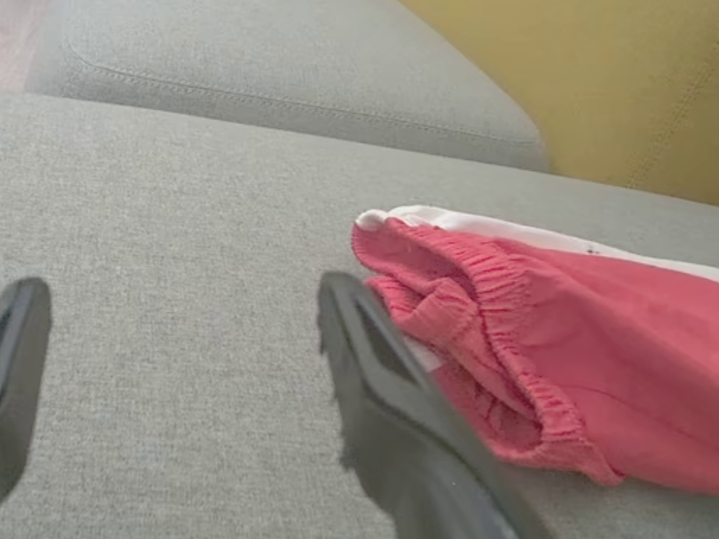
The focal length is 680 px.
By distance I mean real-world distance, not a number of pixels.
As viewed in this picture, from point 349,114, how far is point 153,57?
199mm

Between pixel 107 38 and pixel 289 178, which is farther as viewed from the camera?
pixel 107 38

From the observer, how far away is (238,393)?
252 mm

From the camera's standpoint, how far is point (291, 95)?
663 millimetres

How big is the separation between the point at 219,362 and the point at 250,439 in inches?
1.37

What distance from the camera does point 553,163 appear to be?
2.845 ft

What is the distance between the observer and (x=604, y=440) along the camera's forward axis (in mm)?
270

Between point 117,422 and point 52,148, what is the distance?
20.0 cm

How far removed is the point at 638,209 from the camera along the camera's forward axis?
0.56 metres

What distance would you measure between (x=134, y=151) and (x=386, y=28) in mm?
595

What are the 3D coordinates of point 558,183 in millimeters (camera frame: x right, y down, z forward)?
(143, -65, 557)

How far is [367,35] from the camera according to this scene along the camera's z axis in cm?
81.7

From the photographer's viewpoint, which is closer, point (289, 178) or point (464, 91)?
point (289, 178)

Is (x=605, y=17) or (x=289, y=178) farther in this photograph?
(x=605, y=17)

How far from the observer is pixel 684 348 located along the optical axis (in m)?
0.27

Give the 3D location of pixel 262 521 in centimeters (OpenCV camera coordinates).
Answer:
(-3.0, 8.0, 21.7)

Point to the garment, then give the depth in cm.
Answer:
[682,403], 27.1 cm

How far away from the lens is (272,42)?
0.71 m
